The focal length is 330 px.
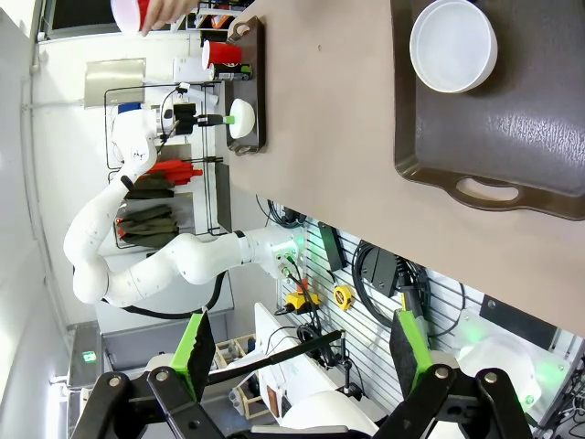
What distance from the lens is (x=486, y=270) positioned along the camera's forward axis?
1.197 ft

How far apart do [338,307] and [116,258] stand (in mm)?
4105

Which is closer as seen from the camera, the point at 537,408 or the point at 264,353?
the point at 537,408

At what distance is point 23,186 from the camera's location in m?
2.934

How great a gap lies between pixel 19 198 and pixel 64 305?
1753mm

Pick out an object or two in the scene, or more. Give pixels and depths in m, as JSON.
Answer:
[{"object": "tray", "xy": [512, 138], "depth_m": 0.306}]

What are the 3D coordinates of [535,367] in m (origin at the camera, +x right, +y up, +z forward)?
(0.397, -0.232, 0.406)

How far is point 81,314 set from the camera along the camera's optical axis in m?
3.972

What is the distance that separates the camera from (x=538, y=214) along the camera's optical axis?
0.964 feet

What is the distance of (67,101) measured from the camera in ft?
10.388

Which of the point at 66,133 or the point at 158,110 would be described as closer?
the point at 158,110

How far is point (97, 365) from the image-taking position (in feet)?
11.838

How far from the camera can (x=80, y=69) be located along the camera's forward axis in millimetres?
3125

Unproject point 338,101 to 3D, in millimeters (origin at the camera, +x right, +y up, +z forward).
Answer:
(83, 228, 576)

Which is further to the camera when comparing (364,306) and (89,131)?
(89,131)

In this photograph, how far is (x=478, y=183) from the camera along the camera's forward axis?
0.356 metres

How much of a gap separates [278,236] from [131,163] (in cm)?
51.5

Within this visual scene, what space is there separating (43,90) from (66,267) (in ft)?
7.658
